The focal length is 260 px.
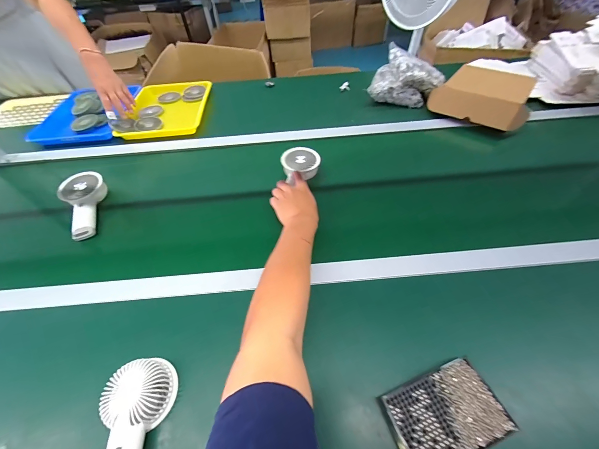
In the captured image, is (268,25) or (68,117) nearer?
(68,117)

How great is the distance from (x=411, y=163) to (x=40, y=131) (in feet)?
4.099

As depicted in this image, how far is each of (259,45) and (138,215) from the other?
5.745ft

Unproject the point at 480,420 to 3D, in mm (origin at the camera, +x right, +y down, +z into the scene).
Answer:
(222, 240, 318)

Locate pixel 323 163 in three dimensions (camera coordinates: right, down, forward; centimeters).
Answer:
(10.9, -28.7, 119.4)

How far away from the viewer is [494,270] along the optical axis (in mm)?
449

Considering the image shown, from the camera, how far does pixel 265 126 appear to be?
3.365 ft

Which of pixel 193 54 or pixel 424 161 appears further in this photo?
pixel 193 54

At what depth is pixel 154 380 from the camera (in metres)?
0.346

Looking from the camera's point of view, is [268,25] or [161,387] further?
[268,25]

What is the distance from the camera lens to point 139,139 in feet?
2.566

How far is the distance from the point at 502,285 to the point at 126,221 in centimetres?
121.3

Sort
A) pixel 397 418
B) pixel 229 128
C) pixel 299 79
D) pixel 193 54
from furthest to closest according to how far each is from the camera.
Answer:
pixel 193 54 > pixel 229 128 > pixel 299 79 > pixel 397 418

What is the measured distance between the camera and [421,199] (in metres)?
0.903

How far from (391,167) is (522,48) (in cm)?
111.1

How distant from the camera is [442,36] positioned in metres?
1.591

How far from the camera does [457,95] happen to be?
0.711 meters

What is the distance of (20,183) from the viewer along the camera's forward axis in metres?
0.797

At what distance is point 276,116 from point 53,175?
0.797 m

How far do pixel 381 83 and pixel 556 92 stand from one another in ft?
1.727

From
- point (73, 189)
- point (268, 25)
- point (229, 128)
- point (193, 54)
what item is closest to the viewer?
point (73, 189)

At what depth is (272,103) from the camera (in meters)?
0.981

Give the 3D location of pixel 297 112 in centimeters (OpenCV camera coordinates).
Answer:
(-0.9, -42.5, 97.6)
